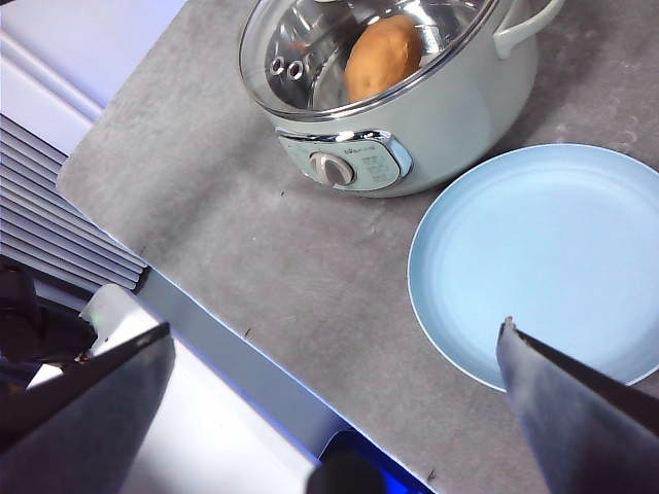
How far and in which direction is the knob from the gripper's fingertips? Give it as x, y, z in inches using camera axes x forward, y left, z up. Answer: (9.9, 0.1, 3.4)
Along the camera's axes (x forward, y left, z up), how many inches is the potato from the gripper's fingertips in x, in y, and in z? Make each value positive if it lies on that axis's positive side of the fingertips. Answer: (10.2, -1.6, 7.4)
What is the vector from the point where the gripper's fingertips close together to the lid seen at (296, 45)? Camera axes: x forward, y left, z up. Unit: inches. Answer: (13.2, 1.6, 8.9)
